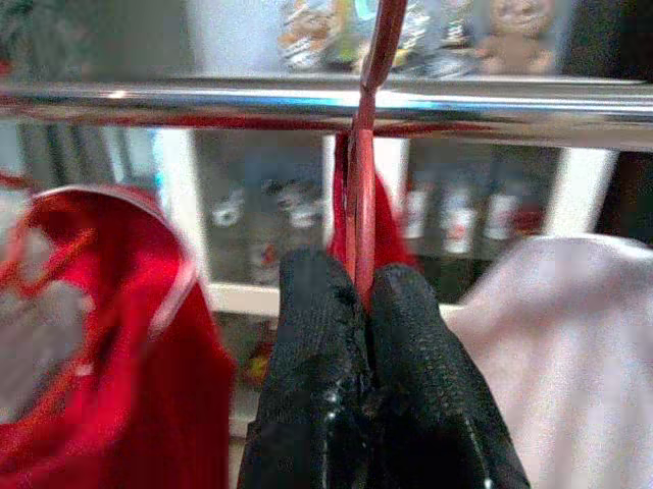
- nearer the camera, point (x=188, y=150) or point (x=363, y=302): point (x=363, y=302)
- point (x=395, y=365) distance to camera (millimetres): 64
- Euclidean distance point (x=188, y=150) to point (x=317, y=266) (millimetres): 734
